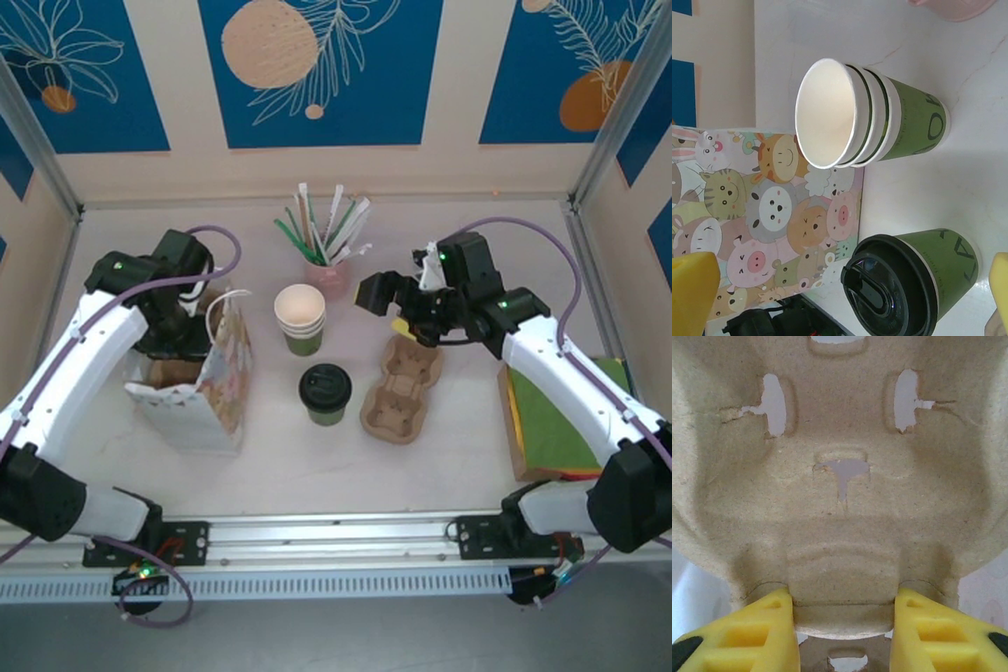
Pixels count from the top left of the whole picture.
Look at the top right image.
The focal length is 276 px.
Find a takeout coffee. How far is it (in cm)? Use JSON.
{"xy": [911, 287], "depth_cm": 19.5}
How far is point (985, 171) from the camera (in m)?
0.265
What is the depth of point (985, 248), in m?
0.268
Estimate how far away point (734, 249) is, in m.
0.282
